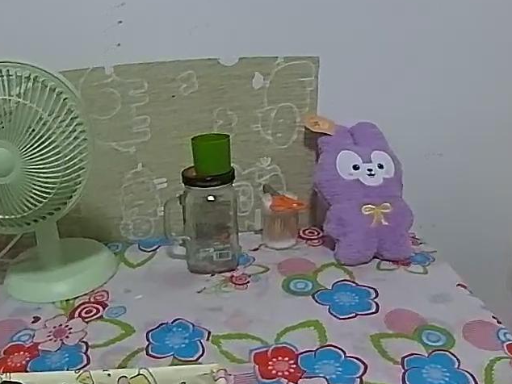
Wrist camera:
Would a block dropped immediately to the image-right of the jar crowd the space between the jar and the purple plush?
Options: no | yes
yes

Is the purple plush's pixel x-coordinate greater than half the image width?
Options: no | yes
yes

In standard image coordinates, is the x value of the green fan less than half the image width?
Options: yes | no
yes

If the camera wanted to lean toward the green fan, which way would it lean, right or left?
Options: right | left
left

